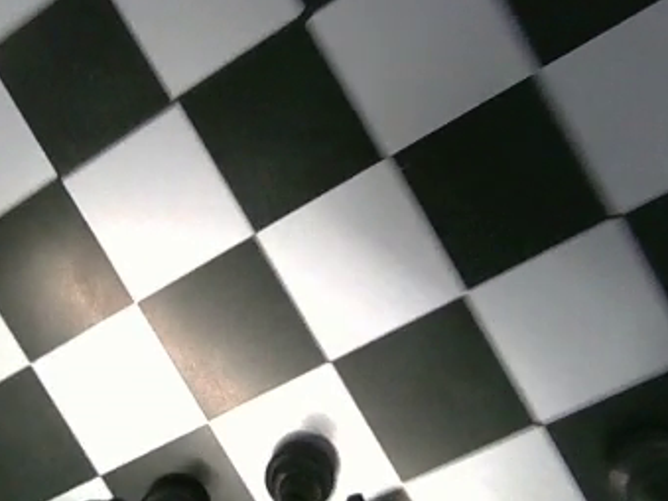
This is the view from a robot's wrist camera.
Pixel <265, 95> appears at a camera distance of 16 centimeters.
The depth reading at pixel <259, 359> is 17 centimeters.
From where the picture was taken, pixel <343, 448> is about 17 centimeters away.
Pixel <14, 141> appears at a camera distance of 16 centimeters.
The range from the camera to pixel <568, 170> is 15 centimeters.
